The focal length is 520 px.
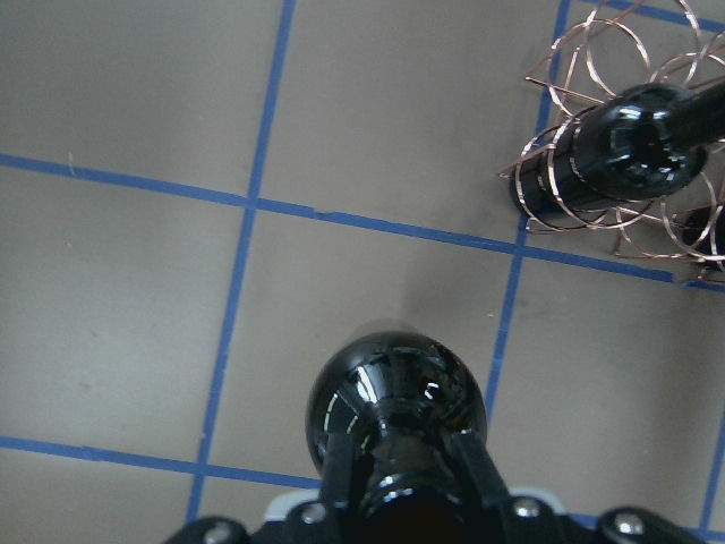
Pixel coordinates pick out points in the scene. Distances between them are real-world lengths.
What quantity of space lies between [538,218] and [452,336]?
129mm

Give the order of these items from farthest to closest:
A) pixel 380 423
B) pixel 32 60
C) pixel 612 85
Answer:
1. pixel 612 85
2. pixel 32 60
3. pixel 380 423

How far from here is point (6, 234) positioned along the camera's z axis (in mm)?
436

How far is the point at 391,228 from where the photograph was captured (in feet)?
1.53

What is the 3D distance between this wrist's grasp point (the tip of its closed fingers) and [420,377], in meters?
0.04

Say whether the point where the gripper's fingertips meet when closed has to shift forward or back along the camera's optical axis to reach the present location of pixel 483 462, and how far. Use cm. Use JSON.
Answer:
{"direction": "back", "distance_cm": 2.3}

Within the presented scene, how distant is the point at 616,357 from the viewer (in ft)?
1.61

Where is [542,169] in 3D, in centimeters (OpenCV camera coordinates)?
(12.8, -7.3, 38.7)

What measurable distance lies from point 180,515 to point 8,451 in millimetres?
155

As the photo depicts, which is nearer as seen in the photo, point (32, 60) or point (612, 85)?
point (32, 60)

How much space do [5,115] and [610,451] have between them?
2.010 ft

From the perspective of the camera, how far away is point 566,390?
0.49 meters

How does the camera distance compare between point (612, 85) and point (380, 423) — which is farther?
point (612, 85)

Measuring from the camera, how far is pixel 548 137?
471 millimetres

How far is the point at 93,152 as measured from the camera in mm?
440

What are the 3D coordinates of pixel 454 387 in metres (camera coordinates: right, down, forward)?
(0.034, 0.047, 0.206)

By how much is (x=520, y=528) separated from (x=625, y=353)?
1.444 feet

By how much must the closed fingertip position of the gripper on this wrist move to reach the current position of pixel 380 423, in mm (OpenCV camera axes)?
(-7, -11, 8)

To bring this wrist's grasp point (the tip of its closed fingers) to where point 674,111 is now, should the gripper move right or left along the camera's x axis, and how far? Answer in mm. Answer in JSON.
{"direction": "right", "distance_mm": 151}

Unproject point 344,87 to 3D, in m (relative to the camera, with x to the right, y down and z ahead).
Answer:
(-0.021, -0.158, 0.458)

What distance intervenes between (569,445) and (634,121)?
318mm

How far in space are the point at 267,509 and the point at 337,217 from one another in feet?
0.88

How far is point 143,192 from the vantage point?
445mm

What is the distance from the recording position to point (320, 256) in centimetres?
46.2

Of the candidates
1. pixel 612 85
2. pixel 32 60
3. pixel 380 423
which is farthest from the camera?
pixel 612 85

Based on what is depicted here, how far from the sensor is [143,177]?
445mm

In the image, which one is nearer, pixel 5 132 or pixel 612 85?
pixel 5 132
